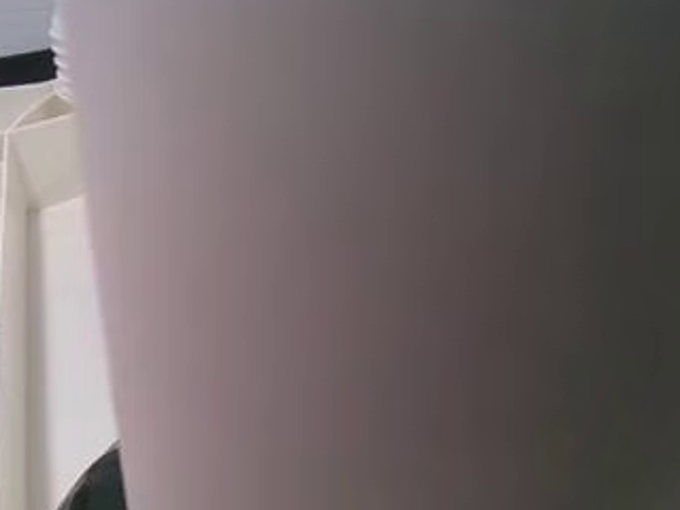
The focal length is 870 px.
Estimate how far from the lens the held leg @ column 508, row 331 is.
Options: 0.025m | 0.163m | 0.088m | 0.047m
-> 0.047m
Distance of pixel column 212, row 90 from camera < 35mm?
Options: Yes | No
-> No
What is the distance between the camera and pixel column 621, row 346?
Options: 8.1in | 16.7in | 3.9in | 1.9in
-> 1.9in
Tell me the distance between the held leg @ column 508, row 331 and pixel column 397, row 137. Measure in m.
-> 0.012m
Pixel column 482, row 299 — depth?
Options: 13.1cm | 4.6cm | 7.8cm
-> 4.6cm
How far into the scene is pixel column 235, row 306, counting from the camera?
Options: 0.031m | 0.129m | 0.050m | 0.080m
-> 0.050m
